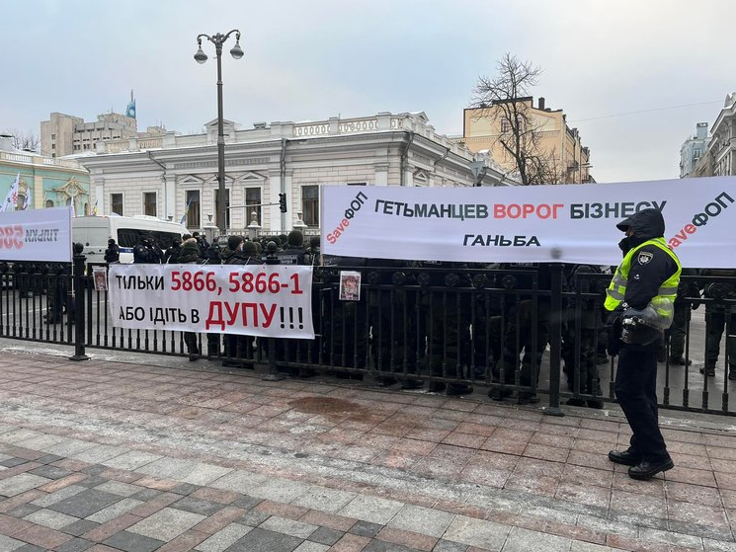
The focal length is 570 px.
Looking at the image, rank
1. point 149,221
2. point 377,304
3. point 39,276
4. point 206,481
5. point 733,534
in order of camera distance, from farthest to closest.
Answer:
point 149,221 > point 39,276 > point 377,304 > point 206,481 > point 733,534

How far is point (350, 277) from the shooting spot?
19.7 ft

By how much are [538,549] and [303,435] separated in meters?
2.28

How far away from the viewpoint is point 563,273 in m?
5.60

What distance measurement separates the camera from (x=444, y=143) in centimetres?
3749

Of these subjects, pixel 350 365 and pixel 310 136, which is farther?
pixel 310 136

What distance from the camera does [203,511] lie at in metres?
3.44

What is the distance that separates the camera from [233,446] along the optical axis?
14.9 feet

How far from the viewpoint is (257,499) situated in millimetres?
3602

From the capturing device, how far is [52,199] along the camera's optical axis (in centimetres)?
5237

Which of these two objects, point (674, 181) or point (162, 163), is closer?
point (674, 181)

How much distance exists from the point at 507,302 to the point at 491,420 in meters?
1.23

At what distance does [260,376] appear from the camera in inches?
266

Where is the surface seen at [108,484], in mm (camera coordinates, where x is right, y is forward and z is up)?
(-1748, 3835, -1402)

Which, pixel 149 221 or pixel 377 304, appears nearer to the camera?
pixel 377 304

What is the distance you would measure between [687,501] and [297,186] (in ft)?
110

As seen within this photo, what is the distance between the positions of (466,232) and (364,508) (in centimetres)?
297

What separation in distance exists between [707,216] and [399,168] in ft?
93.8

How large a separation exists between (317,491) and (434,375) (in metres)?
2.39

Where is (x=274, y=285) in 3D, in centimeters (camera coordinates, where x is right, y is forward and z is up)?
(-106, 643, -11)

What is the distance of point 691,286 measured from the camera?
4819 mm

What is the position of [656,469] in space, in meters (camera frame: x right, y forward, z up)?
(1.95, 3.82, -1.31)

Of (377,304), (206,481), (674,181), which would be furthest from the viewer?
(377,304)
